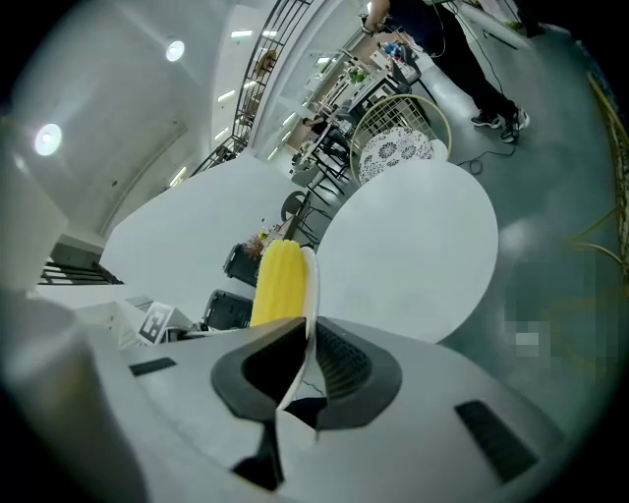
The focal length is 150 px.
- Which sits further from the lens, pixel x=410, y=313 or pixel x=376, y=144?
- Pixel x=376, y=144
- how far away is the table @ x=408, y=258 from the camera in this shot
I need it in cm.
- About 27 cm
